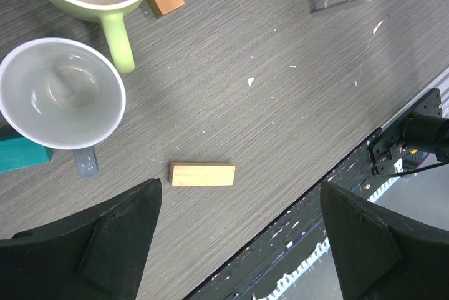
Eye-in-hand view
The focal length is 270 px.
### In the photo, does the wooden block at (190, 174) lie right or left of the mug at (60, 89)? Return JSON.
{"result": "right"}

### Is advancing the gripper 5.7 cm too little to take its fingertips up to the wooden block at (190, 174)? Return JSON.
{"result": true}

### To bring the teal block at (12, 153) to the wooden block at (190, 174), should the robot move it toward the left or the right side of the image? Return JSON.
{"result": "right"}

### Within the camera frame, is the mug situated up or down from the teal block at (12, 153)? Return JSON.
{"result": "up"}

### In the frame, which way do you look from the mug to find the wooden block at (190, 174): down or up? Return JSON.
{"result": "down"}

